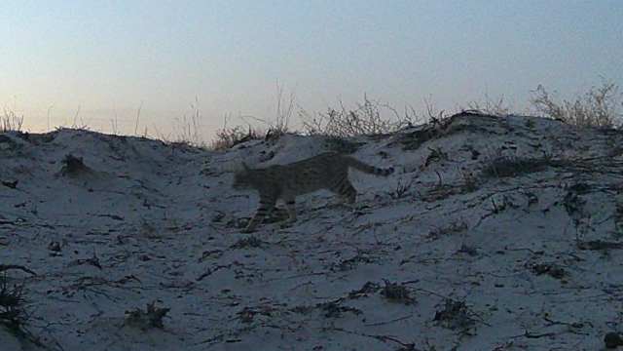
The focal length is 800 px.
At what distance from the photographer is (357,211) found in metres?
6.45

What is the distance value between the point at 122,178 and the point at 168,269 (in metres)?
3.41

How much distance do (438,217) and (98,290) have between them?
7.83 feet

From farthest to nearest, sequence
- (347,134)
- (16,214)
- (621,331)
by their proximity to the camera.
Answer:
(347,134) → (16,214) → (621,331)

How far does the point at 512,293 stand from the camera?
13.9 feet

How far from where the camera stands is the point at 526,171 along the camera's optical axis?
619 cm

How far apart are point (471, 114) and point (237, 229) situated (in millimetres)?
3116

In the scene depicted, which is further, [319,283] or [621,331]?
[319,283]

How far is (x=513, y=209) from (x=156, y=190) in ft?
14.3

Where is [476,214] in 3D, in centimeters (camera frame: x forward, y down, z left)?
(537, 26, -111)

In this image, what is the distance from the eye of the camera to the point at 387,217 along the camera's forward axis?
234 inches

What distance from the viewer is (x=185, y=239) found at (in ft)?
20.6

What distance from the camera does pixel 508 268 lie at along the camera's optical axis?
15.0ft

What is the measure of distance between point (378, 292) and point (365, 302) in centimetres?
13

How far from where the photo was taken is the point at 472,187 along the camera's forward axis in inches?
239

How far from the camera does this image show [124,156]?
9.37 m

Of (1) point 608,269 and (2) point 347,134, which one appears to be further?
(2) point 347,134

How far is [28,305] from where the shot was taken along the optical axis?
398cm

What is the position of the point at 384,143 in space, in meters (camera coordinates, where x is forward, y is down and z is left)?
(8.78, -0.35, -0.81)

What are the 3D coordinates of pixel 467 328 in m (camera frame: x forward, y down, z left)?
(3.79, 0.72, -0.74)

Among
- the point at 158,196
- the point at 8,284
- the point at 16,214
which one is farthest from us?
the point at 158,196

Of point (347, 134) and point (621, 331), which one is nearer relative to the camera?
point (621, 331)

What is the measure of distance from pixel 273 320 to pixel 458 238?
156 centimetres
